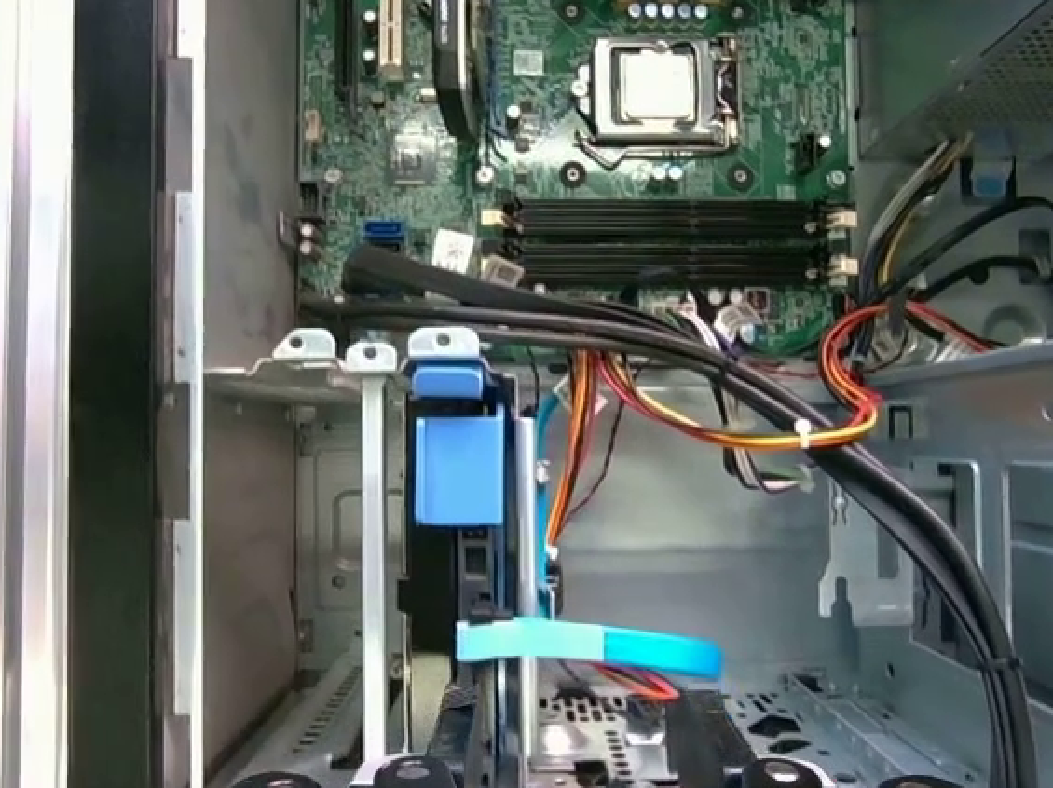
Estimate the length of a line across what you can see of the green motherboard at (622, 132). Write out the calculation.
Real span ≈ 24.3 cm
Edge pixels: (300, 132), (847, 132)
Apparent span = 847 - 300 = 547 px
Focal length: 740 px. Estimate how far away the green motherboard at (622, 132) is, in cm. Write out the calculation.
Depth = focal length × real span / apparent span = 740 × 24.3 / 547 = 32.9 cm
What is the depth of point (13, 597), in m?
0.330
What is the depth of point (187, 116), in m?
0.170
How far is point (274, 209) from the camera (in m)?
0.291
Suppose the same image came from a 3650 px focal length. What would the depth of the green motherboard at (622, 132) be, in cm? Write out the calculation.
Depth = focal length × real span / apparent span = 3650 × 24.3 / 547 = 162.1 cm
